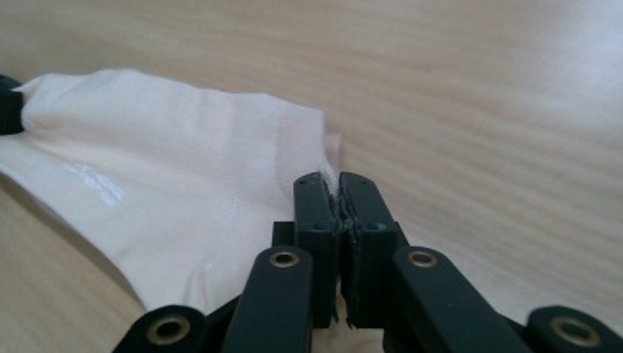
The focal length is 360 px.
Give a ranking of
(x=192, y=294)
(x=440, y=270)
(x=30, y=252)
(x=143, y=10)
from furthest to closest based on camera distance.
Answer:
(x=143, y=10) → (x=30, y=252) → (x=192, y=294) → (x=440, y=270)

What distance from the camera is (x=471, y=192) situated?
0.451 ft

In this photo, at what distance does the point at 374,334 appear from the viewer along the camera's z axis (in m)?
0.115

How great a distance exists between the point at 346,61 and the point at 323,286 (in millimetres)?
140

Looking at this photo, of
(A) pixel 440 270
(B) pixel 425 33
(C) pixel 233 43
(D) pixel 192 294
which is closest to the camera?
(A) pixel 440 270

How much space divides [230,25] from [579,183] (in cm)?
20.2

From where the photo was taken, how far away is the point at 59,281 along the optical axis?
145mm

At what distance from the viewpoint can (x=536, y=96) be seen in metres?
0.157

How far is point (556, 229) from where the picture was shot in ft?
0.410

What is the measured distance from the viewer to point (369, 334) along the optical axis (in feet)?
0.379

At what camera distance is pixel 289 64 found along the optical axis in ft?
0.643

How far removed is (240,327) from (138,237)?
90 millimetres

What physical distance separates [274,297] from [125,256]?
3.37 inches

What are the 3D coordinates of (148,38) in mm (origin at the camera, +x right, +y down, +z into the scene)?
(-108, -91, 234)

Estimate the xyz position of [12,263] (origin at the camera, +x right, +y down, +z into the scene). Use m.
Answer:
(-0.134, 0.039, 0.155)

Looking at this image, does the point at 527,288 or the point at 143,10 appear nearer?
the point at 527,288

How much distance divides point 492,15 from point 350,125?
0.333 feet

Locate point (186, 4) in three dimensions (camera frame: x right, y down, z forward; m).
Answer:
(-0.088, -0.121, 0.250)

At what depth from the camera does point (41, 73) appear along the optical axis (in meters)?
0.235

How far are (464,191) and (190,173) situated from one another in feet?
0.358

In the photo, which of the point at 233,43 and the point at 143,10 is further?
the point at 143,10

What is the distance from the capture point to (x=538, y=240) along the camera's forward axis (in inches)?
4.87

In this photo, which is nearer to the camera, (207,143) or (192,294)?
(192,294)
